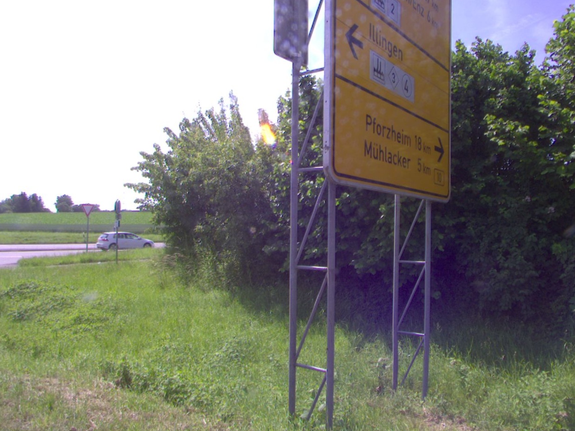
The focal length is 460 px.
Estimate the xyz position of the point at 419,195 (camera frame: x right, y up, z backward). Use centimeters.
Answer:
(143, 21, -488)

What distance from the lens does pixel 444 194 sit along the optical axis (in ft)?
17.9

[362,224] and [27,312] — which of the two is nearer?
[362,224]

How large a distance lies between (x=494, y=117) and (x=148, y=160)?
41.1 ft

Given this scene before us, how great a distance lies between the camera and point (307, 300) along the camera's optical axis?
906 centimetres

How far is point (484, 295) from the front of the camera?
23.0 ft

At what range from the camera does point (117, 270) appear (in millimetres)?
18537

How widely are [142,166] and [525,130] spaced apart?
12674 millimetres

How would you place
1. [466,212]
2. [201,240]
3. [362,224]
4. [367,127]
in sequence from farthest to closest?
[201,240], [362,224], [466,212], [367,127]

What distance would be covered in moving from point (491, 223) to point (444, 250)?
1.11 m

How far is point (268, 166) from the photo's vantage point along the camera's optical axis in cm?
970

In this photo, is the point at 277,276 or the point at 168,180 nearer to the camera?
the point at 277,276

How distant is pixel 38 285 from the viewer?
11.9 metres

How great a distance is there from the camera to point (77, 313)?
8988mm

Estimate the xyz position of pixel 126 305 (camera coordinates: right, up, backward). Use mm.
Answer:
(-3439, -1853, -10075)

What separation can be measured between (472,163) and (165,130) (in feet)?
31.4

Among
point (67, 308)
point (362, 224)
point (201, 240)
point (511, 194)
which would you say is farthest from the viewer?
point (201, 240)

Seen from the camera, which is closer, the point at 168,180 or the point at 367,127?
the point at 367,127

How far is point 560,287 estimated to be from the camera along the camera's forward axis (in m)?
6.90

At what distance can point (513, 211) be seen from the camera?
6804 mm

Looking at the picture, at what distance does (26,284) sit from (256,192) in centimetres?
624

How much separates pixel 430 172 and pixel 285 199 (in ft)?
13.9

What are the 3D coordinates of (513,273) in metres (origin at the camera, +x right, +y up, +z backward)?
(3.39, -0.84, -6.66)
